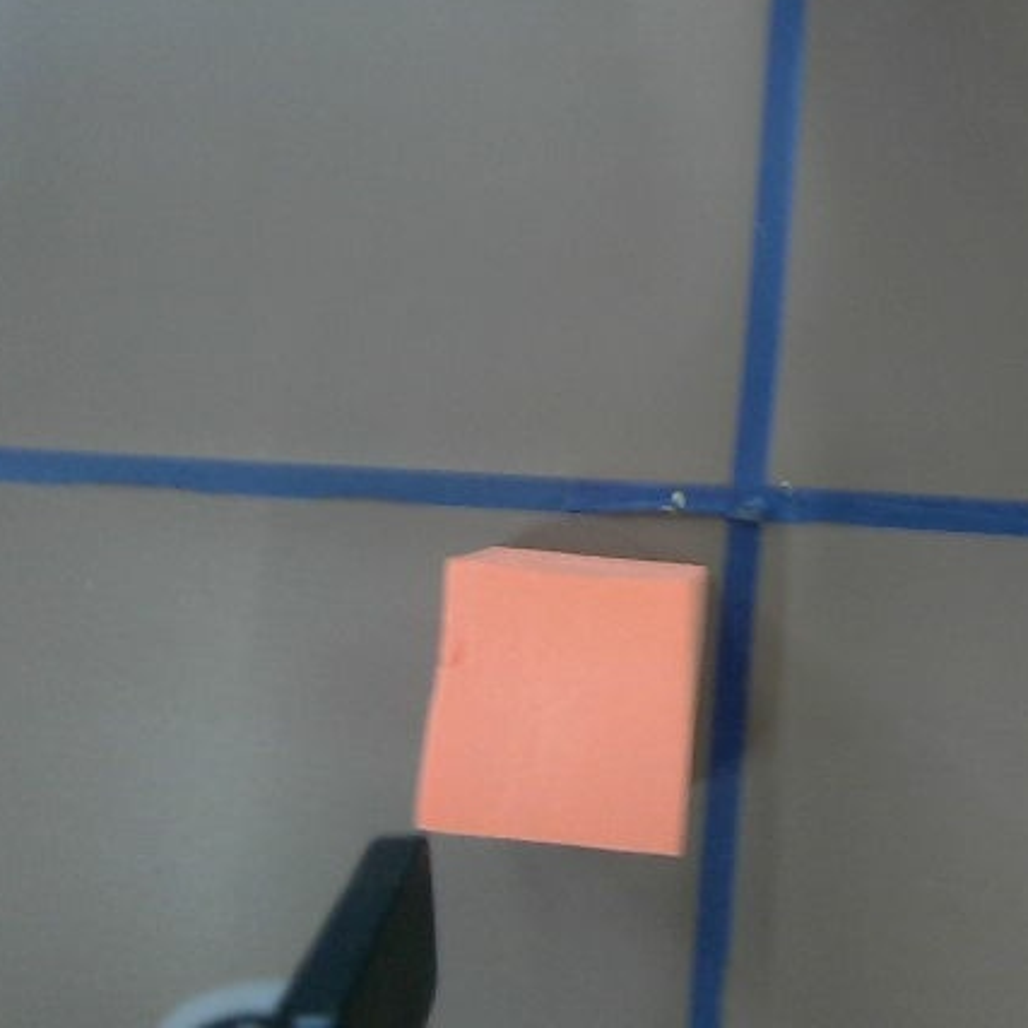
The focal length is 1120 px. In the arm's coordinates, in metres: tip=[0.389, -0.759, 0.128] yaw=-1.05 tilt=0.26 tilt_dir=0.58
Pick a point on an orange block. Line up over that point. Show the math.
Orange block: pixel (566, 665)
Where the gripper would land: (742, 750)
Error right in the picture ≈ -0.040 m
Error up in the picture ≈ 0.025 m
Picture right, in the arm's axes = (cos(yaw), sin(yaw)) = (cos(-1.05), sin(-1.05)) = (0.498, -0.867)
Picture up, in the arm's axes = (-sin(yaw), cos(yaw)) = (0.867, 0.498)
Move = error right × picture right + error up × picture up = -0.040 × (0.498, -0.867) + 0.025 × (0.867, 0.498) = (0.002, 0.047) m
Goal = tip + move = (0.389, -0.759) + (0.002, 0.047) = (0.391, -0.712) m
Distance to move = √(0.002² + 0.047²) = 0.047 m
Already lined up (within 0.02 m)? 0.047 ≥ 0.02, so no
